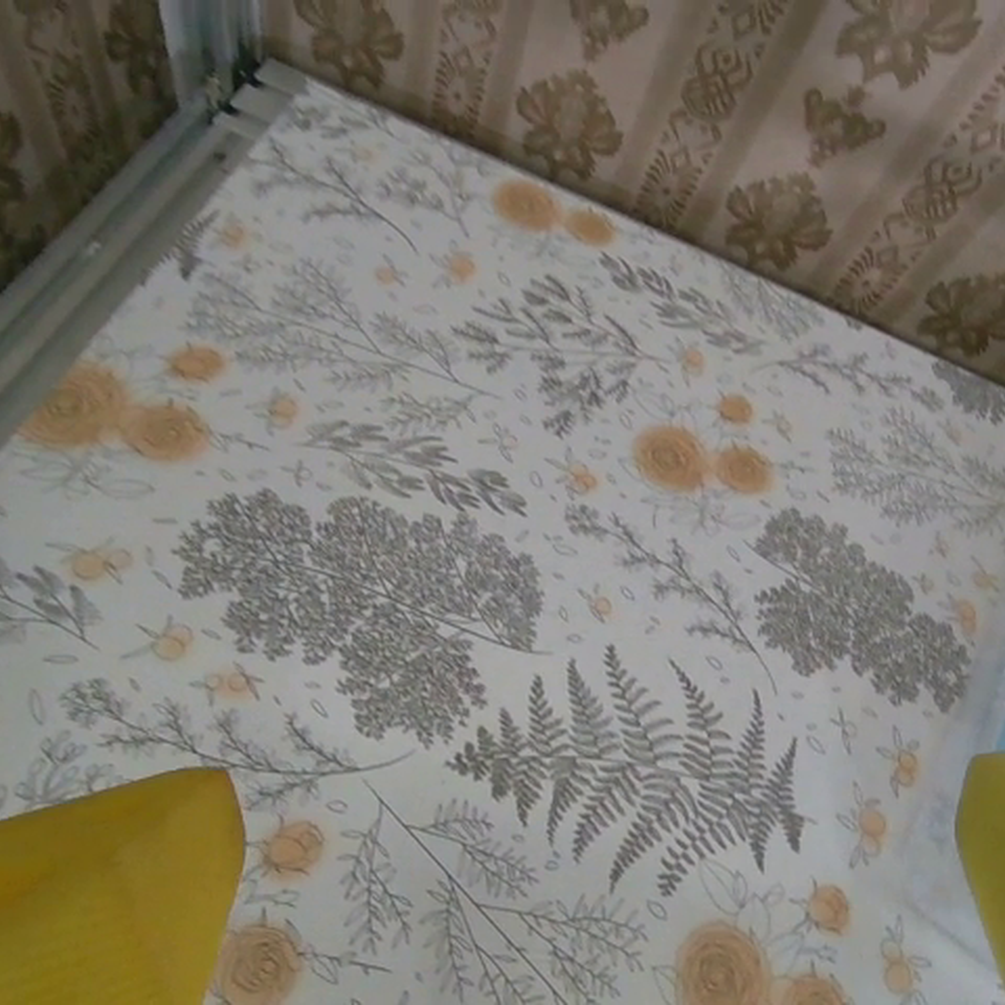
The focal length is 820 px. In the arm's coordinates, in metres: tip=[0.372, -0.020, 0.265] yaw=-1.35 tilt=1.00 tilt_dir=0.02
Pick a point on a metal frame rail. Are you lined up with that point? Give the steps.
Metal frame rail: at (55, 315)
Going straight down, the gripper lands at: (403, 917)
Gap right in the image: about -0.186 m
Gap up in the image: about 0.249 m
Image right, in the arm's axes = (cos(yaw), sin(yaw)) = (cos(-1.35), sin(-1.35)) = (0.219, -0.976)
Image up, in the arm's axes = (-sin(yaw), cos(yaw)) = (0.976, 0.219)
Move = gap right * image right + gap up * image up = -0.186 * (0.219, -0.976) + 0.249 * (0.976, 0.219) = (0.202, 0.236) m
Goal = tip + move = (0.372, -0.020) + (0.202, 0.236) = (0.574, 0.216) m
Distance to move = sqrt(0.202^2 + 0.236^2) = 0.311 m
Lined up (within 0.02 m)? 0.311 >= 0.02, so no
